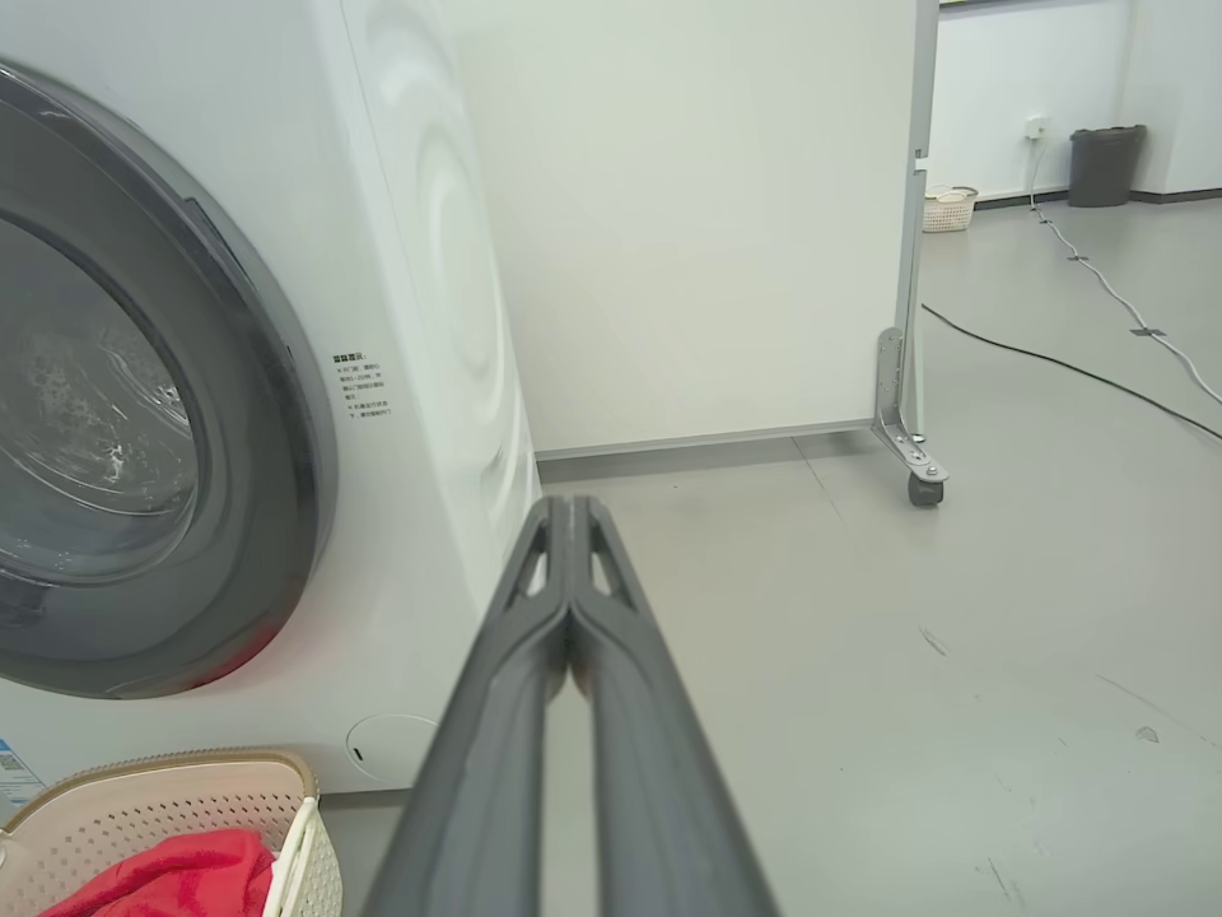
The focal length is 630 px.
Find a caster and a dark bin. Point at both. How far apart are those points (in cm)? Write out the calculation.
Caster: pixel (926, 492), depth ≈ 89.9 cm
Dark bin: pixel (1106, 148), depth ≈ 217.0 cm
Offset across the image ≈ 195.7 cm
Depth offset = 217.0 - 89.9 = 127.1 cm
Distance = sqrt(offset across the image^2 + depth offset^2) = sqrt(195.7^2 + 127.1^2) = 233.4 cm
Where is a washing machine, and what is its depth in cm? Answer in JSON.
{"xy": [127, 415], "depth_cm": 45.5}
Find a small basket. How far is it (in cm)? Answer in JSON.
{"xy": [133, 804], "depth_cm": 55.0}
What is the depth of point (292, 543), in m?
0.410
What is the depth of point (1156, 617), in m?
0.667
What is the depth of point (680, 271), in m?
0.902
